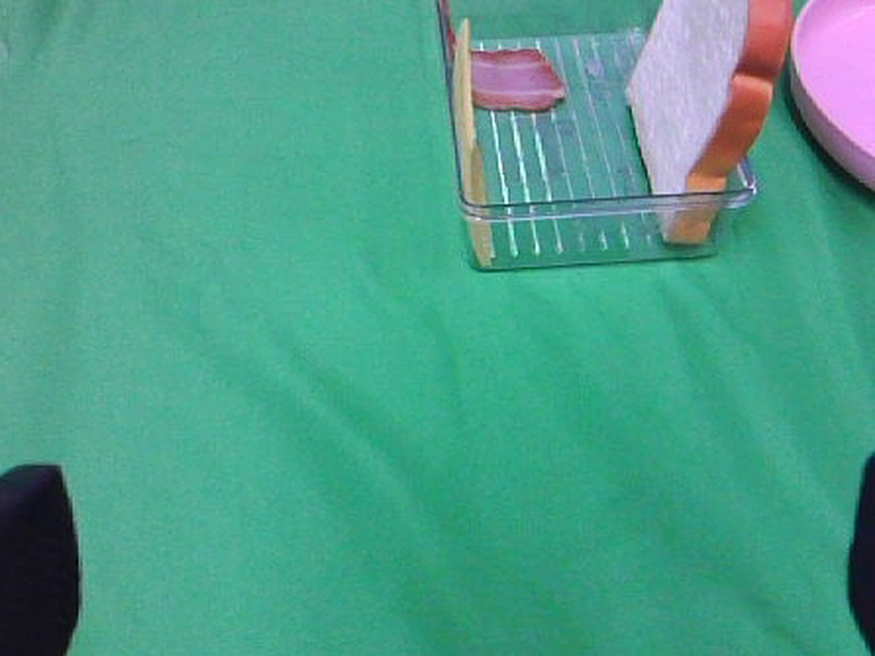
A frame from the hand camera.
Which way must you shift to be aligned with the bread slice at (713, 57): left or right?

right

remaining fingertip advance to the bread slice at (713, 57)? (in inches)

12.6

